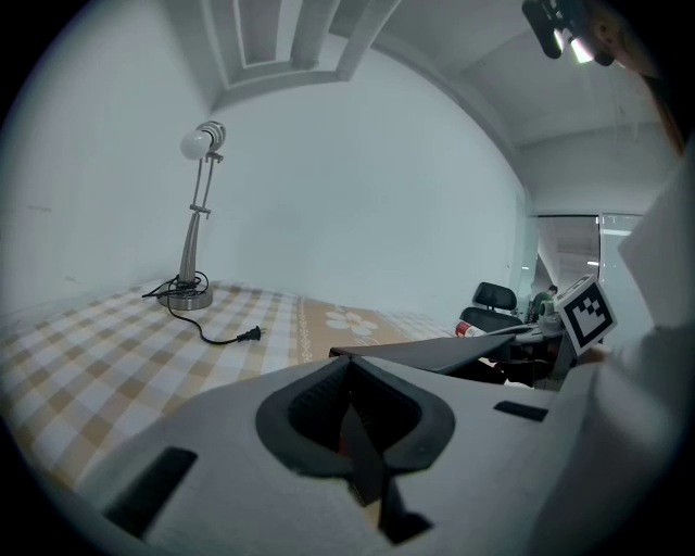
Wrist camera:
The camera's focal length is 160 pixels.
- the point at (254, 313) depth from viewpoint (millimeters): 407
- the point at (351, 265) depth from viewpoint (millimeters): 678
- the point at (350, 178) depth from viewpoint (millimeters): 620
